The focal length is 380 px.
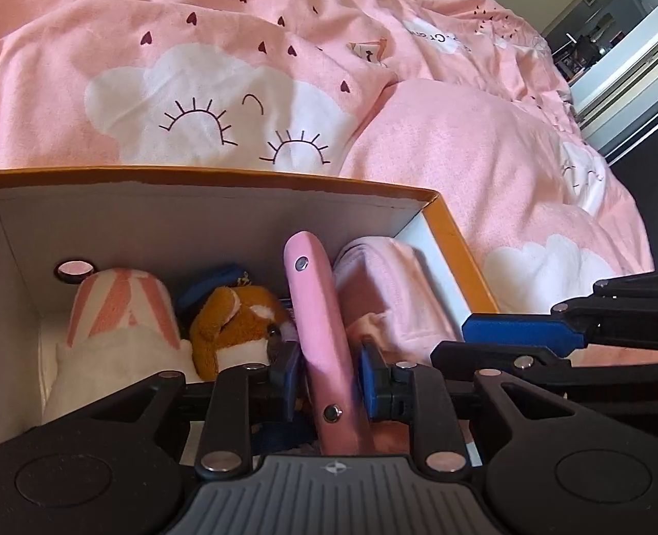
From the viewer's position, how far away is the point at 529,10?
1587 mm

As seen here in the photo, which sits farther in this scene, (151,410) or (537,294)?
(537,294)

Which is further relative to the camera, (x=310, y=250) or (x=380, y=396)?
(x=310, y=250)

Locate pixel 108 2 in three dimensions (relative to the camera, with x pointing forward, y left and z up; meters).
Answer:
(0.219, 0.182, 0.215)

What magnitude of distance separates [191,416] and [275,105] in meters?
0.276

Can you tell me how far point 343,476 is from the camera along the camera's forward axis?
56 mm

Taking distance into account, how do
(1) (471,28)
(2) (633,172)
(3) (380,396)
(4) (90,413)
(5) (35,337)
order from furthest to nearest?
1. (2) (633,172)
2. (1) (471,28)
3. (5) (35,337)
4. (3) (380,396)
5. (4) (90,413)

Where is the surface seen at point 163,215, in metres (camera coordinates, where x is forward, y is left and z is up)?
(0.147, 0.068, 0.021)

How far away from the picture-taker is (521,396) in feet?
0.275

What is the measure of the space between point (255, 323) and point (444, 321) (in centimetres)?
9.5

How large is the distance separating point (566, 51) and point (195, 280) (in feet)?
15.667

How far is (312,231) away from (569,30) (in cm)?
486.2

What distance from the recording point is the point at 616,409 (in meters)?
0.077

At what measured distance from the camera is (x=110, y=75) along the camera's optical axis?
0.215 m

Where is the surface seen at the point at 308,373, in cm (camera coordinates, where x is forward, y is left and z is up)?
(13.9, 0.8, -3.9)

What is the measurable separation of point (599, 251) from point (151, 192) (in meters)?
0.357

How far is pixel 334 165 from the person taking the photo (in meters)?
0.310

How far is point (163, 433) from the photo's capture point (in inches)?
2.73

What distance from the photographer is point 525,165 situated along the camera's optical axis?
32.0cm

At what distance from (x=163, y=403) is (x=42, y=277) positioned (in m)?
0.123

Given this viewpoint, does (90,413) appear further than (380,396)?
No

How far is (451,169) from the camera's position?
0.989ft

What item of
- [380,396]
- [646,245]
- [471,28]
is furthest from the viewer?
[471,28]
